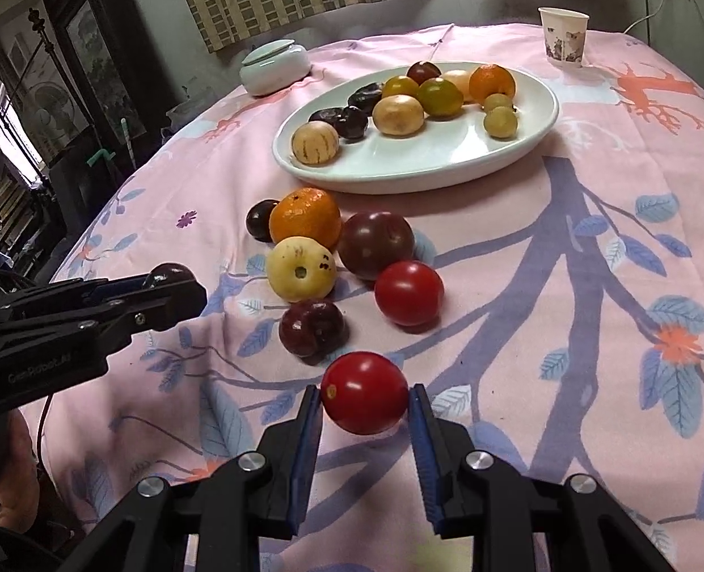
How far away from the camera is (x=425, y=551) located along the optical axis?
9.7 centimetres

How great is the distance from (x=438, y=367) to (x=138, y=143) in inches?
75.58

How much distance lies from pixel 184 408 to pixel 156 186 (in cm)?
38.5

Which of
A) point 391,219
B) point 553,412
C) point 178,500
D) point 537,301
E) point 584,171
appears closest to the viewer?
point 178,500

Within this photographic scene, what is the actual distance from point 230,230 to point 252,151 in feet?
0.509

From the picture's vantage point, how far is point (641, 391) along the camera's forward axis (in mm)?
106

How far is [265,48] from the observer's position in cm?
54.2

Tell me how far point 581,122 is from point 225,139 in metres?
0.450

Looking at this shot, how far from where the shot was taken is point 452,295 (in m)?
0.176

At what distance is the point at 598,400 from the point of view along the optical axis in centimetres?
11.4

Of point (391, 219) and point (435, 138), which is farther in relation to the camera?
point (435, 138)

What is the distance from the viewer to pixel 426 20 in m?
0.920

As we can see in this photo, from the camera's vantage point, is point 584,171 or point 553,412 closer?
point 553,412

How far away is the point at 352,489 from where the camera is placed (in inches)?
4.91

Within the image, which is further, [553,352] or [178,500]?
[553,352]

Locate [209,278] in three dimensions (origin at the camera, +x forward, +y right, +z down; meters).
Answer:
(0.250, -0.109, -0.006)

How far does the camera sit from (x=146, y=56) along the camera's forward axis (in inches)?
47.58

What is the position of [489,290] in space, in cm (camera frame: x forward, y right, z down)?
(17.1, 7.1, 0.2)

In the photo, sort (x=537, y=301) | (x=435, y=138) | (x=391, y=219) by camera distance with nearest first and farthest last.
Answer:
(x=537, y=301)
(x=391, y=219)
(x=435, y=138)

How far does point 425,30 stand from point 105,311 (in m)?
0.790

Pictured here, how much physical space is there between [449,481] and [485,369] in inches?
3.36

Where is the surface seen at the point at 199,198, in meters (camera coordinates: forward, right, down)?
(0.350, -0.167, -0.098)

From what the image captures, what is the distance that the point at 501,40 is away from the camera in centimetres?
45.8
